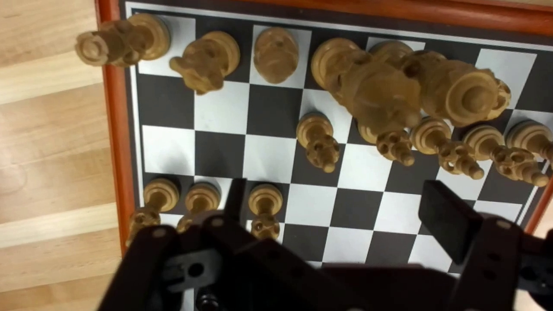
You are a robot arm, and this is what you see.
chessboard (x, y) - <119, 142>
point-to-point distance the surface at <363, 189>–the surface at <74, 119> - 24.6cm.
